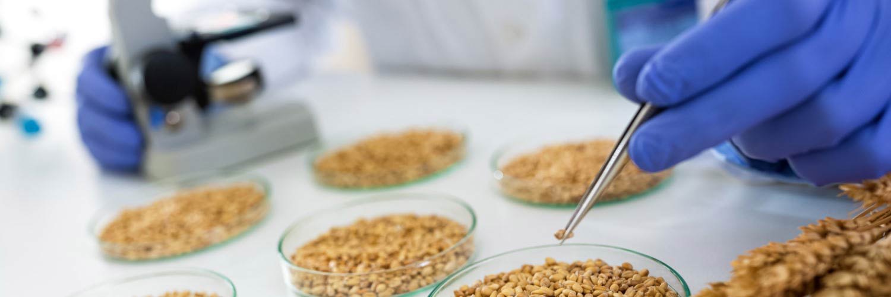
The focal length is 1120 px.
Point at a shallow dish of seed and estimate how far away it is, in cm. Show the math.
Location: (180, 216)
Edge pixels: (96, 237), (267, 193)
Apparent size = sqrt((267 - 96)^2 + (237 - 193)^2) = 177 px
Physical size: about 9.6 cm
Distance from the camera = focal length * physical size / apparent size = 1120 * 9.6 / 177 = 60.7 cm
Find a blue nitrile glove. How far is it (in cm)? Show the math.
Location: (114, 112)
Edge pixels: (87, 148), (208, 48)
Apparent size = sqrt((208 - 87)^2 + (148 - 48)^2) = 157 px
Physical size: about 10.0 cm
Distance from the camera = focal length * physical size / apparent size = 1120 * 10.0 / 157 = 71.3 cm
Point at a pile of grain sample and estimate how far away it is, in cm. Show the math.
Location: (570, 175)
Edge pixels: (499, 180), (670, 173)
Apparent size = sqrt((670 - 499)^2 + (180 - 173)^2) = 171 px
Physical size: about 8.7 cm
Distance from the camera = focal length * physical size / apparent size = 1120 * 8.7 / 171 = 57.0 cm
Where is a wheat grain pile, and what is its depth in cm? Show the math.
Location: (389, 159)
Edge pixels: (315, 173), (463, 144)
Apparent size = sqrt((463 - 315)^2 + (173 - 144)^2) = 151 px
Physical size: about 8.7 cm
Distance from the camera = focal length * physical size / apparent size = 1120 * 8.7 / 151 = 64.5 cm
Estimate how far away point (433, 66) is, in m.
0.898
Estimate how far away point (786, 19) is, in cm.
47.2
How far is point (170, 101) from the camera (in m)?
0.657
